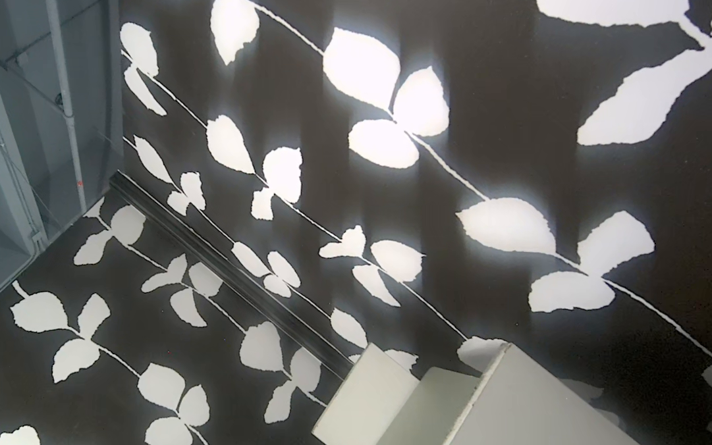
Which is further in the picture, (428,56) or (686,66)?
(428,56)

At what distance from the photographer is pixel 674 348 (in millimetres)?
565

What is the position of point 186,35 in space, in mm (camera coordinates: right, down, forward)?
(-225, -229, 570)

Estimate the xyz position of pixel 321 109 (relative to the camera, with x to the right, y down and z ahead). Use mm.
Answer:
(-47, -124, 553)

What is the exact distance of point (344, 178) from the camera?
2.016ft

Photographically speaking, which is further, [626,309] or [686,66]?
[626,309]

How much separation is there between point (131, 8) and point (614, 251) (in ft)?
2.086

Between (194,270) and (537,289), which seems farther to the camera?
(194,270)

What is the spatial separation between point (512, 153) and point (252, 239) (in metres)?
0.478

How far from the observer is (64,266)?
29.72 inches

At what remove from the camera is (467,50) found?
1.439ft

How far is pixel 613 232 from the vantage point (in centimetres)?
50.3

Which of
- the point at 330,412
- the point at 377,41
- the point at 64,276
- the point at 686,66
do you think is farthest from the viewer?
the point at 64,276

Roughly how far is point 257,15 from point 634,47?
337mm

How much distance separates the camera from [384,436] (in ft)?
1.933

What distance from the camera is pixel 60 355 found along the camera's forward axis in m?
0.686

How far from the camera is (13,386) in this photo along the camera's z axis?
24.92 inches

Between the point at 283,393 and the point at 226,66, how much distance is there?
56.3 cm

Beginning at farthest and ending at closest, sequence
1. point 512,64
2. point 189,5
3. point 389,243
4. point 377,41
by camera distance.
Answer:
1. point 389,243
2. point 189,5
3. point 377,41
4. point 512,64

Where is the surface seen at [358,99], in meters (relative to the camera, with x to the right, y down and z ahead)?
(-0.004, -0.124, 0.519)

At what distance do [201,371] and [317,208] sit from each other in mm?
380

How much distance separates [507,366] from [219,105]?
1.599 ft

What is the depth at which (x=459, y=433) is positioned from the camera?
1.063ft
